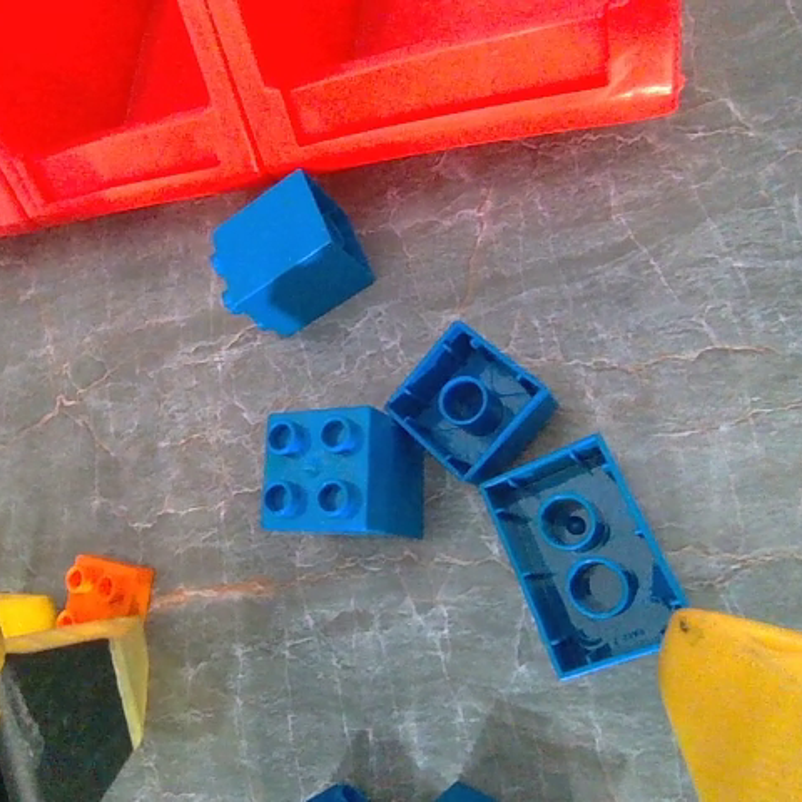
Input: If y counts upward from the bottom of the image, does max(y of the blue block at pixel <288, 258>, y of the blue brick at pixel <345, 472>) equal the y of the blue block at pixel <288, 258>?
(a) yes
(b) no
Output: a
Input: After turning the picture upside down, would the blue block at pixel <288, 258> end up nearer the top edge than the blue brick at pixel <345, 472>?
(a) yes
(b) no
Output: b
